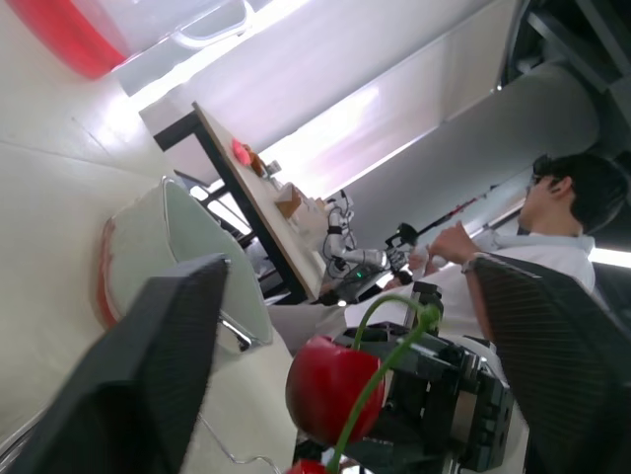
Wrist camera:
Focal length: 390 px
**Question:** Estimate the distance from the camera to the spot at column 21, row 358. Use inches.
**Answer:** 7.9 inches

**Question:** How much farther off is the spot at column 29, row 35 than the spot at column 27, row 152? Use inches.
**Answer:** 5.1 inches

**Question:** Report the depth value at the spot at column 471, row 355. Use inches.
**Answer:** 6.8 inches

